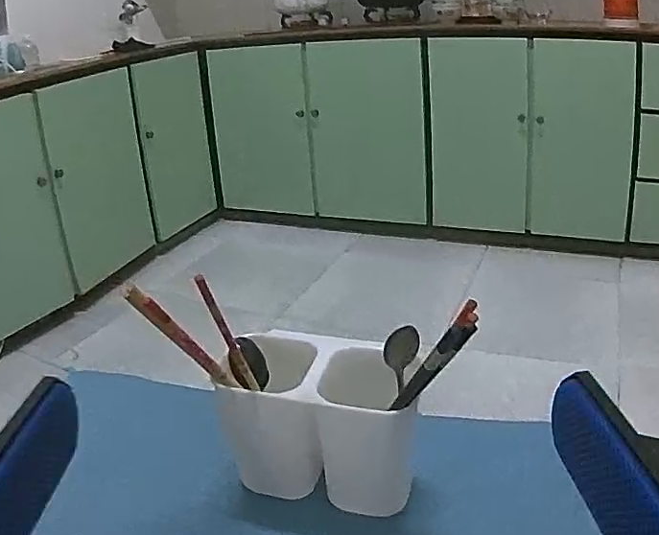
Prompt: Let me check the distance from pixel x=431, y=233 to the dark spoon at pixel x=249, y=360. Answer in a sentence.
Response: The vector from pixel x=431, y=233 to the dark spoon at pixel x=249, y=360 has a length of 182 centimetres.

Prompt: depth from camera for pixel x=634, y=400
Answer in a sentence.
Response: From the viewpoint of this photo, pixel x=634, y=400 is 125 centimetres away.

Prompt: Checking: how far is the dark spoon at pixel x=249, y=360 from my camera right now? Answer in a sentence.
Response: The z-distance from the camera to the dark spoon at pixel x=249, y=360 is 46 centimetres.

